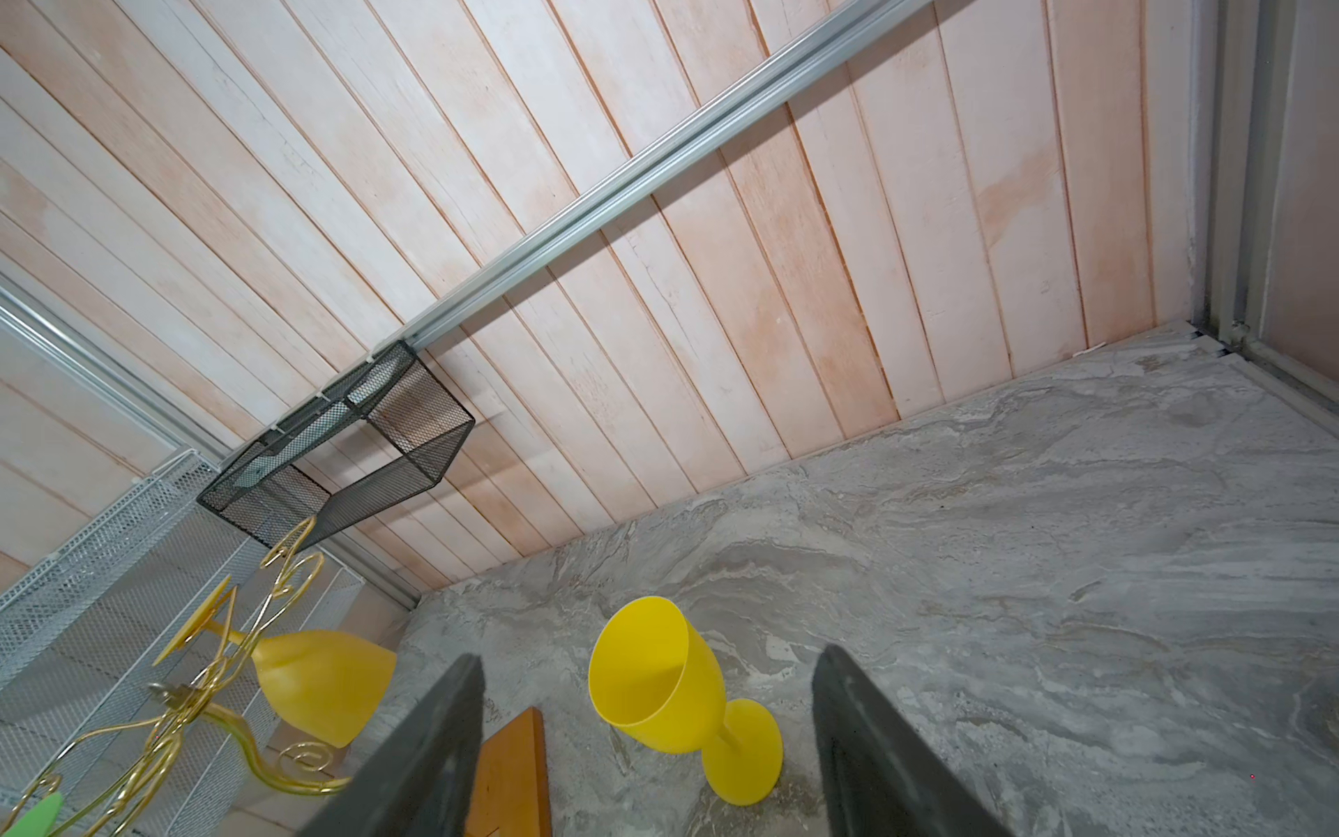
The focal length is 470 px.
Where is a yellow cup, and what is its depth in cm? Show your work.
Position in the image: (634, 690)
Opposite edges: (606, 624), (760, 799)
Apparent size = √((760 - 606)² + (799 - 624)²) = 233 px
True size ≈ 18.8 cm
Depth = focal length · true size / apparent size = 470 · 18.8 / 233 = 37.9 cm
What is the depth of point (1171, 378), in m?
0.412
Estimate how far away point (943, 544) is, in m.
0.433
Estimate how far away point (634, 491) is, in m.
0.714
